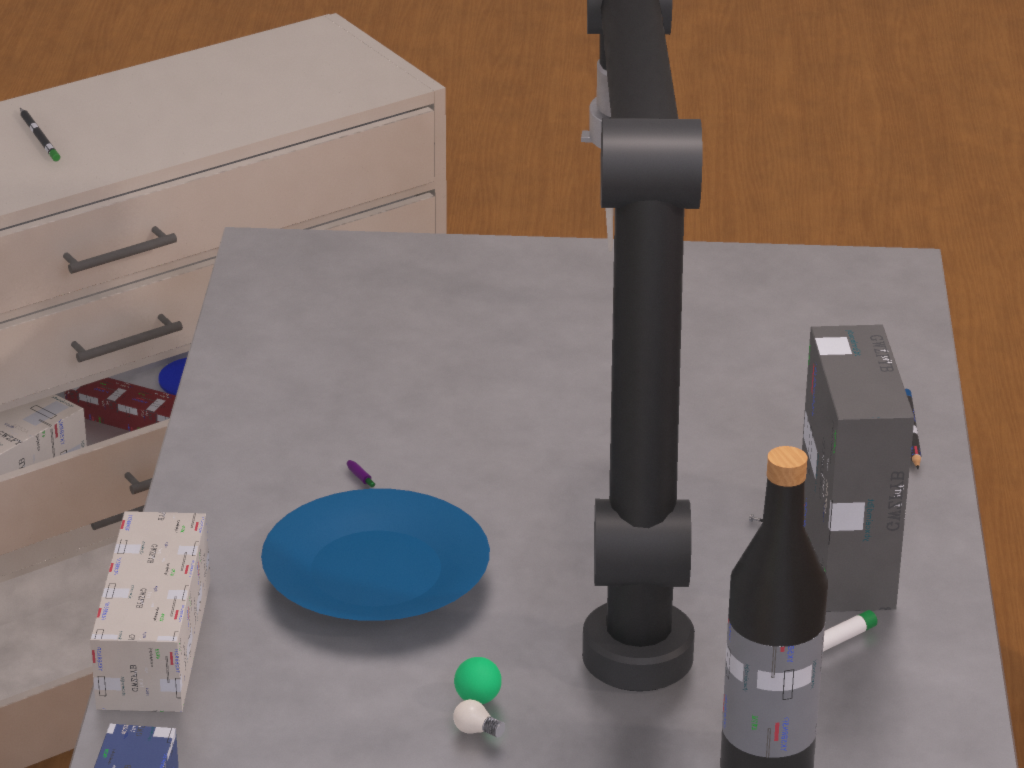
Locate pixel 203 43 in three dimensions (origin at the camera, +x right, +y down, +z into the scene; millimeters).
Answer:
(-530, -585, 4912)

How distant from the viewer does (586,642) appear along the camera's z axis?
7.919 feet

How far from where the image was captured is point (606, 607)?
8.032 ft

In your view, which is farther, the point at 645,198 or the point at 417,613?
the point at 417,613

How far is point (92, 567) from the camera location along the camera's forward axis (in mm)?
3505

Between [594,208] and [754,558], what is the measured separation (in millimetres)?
2252

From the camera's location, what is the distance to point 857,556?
97.35 inches

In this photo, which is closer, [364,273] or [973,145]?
[364,273]

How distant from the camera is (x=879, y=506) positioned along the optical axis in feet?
8.025

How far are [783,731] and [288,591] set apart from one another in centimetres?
48.2

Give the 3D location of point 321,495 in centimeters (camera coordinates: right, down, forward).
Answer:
(-17.7, 10.4, 265.3)

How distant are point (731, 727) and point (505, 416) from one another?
578 millimetres

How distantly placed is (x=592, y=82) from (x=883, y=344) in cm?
234.6

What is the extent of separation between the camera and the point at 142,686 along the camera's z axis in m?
2.366

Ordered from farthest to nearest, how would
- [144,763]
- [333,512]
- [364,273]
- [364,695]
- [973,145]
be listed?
[973,145] > [364,273] > [333,512] > [364,695] > [144,763]

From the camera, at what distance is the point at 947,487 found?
2.670 m

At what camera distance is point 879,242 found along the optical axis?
4.327 meters
